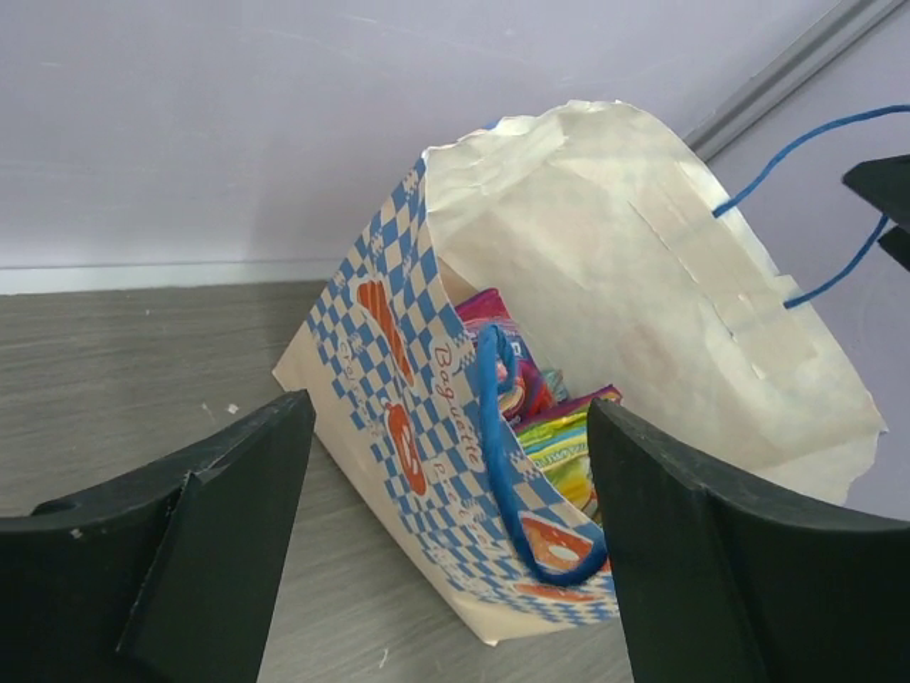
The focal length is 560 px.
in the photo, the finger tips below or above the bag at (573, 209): below
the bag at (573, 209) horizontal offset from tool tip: 8.5 centimetres to the right
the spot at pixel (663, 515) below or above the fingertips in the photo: below
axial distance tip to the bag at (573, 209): 24.3 centimetres
